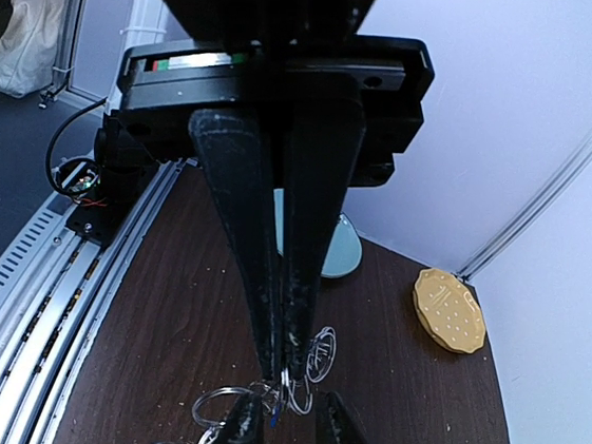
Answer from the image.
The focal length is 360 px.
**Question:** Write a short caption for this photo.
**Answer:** A black robot gripper hangs over a dark wooden table with a whisk and a yellow disc on it.

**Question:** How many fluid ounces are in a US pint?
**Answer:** 16 fluid ounces

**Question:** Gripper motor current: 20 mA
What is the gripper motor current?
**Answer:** 20 mA

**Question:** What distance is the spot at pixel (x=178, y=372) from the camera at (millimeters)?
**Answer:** 367 millimetres

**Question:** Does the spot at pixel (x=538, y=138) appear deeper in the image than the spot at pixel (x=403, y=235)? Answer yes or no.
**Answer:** no

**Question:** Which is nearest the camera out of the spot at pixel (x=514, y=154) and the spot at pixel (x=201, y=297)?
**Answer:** the spot at pixel (x=201, y=297)

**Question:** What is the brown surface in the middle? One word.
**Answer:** Table

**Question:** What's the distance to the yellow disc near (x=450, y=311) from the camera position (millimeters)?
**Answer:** 655 millimetres

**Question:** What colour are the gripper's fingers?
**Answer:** The gripper's fingers are black.

